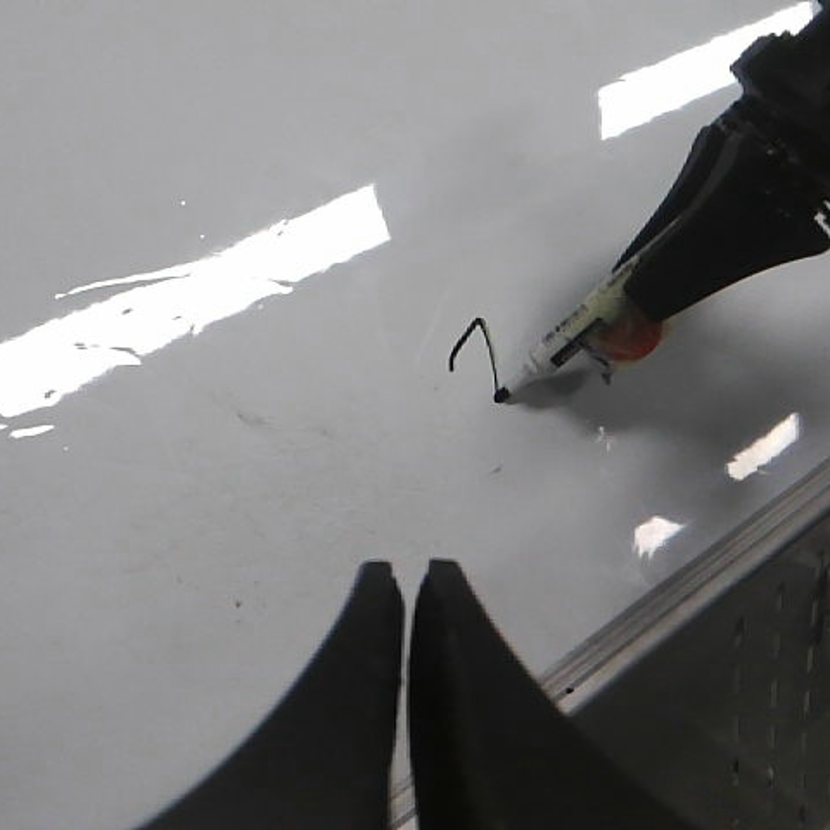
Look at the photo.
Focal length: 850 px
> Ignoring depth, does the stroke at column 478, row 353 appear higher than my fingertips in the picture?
Yes.
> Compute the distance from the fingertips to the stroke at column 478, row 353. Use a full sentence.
The stroke at column 478, row 353 is located 10.4 inches from the end effector's fingertips.
